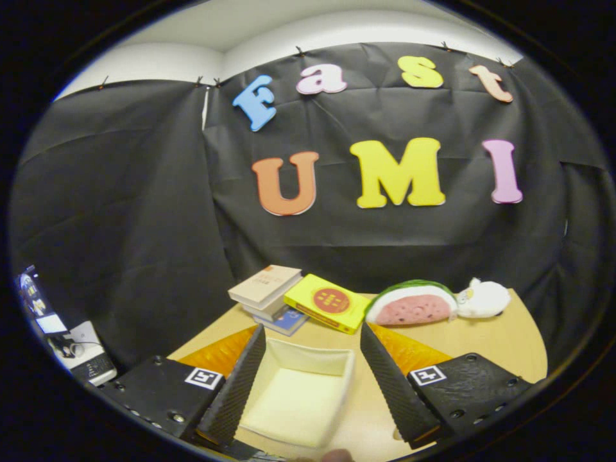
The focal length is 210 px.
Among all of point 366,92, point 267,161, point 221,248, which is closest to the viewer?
point 366,92

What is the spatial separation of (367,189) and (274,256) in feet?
1.893

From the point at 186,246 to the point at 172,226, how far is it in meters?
0.140

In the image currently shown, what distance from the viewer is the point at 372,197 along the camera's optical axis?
0.817 m

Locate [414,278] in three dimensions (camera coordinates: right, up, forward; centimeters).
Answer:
(46.8, -24.1, 80.7)

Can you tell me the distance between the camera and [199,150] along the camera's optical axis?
99.4cm

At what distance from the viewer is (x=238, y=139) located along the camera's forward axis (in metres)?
1.015

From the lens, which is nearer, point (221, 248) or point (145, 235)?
point (145, 235)

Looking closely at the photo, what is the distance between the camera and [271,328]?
2.003 feet

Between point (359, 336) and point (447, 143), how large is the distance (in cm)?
88.3

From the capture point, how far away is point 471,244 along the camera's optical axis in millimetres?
678

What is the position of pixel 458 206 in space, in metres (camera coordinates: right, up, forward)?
(0.608, 0.120, 0.672)

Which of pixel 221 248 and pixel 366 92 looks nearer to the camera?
pixel 366 92

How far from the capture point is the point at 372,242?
853 millimetres

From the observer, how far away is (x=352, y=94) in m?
0.720

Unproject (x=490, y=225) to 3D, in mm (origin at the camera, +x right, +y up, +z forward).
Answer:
(774, 34, 620)

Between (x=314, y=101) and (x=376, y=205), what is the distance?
2.109ft

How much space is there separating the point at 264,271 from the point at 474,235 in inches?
36.08

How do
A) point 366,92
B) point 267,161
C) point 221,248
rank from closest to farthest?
point 366,92
point 267,161
point 221,248

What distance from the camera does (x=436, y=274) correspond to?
0.765m

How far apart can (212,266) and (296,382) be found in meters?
0.855

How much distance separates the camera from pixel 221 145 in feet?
3.303
